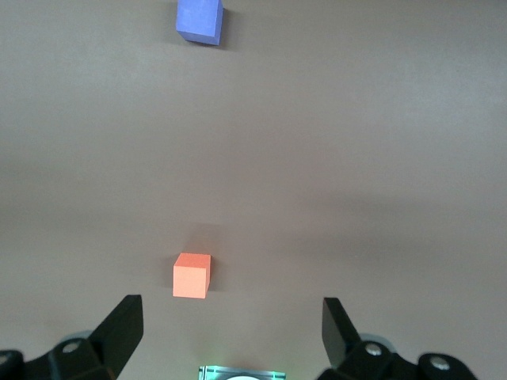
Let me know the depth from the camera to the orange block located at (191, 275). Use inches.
22.2 inches
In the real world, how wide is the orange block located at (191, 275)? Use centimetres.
6.9 centimetres
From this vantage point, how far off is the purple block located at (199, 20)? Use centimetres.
45.4 centimetres
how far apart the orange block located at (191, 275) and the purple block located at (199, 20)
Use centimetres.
42.8 centimetres
